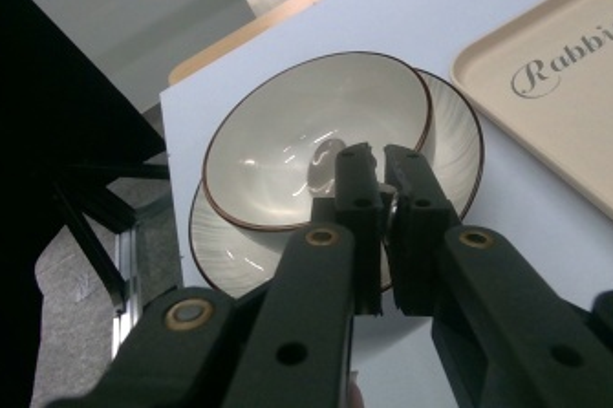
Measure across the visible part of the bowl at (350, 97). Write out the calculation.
Real size ≈ 11.6 cm
Edges: (207, 194), (421, 78)
Size in pixels = √((421 − 207)² + (194 − 78)²) = 243 px
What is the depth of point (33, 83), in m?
1.08
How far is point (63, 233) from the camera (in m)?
1.55
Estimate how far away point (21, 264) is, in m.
1.08
